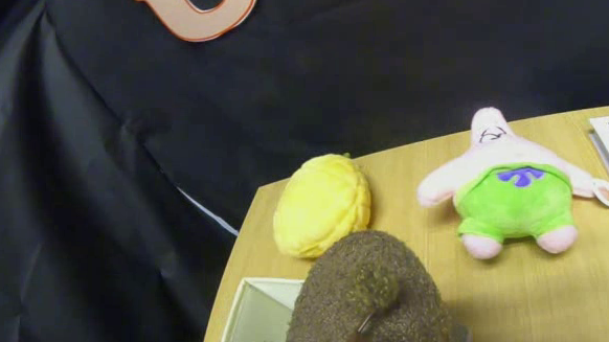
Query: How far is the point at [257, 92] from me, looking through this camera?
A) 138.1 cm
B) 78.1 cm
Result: B)
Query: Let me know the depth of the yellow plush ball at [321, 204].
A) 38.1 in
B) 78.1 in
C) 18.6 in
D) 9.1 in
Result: C)
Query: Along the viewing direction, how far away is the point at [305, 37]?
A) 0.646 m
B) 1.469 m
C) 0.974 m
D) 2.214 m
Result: A)
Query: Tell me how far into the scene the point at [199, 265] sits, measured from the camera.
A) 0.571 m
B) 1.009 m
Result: B)
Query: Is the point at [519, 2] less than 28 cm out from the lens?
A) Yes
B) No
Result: B)
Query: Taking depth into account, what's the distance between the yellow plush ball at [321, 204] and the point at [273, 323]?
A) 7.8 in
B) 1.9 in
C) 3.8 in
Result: A)
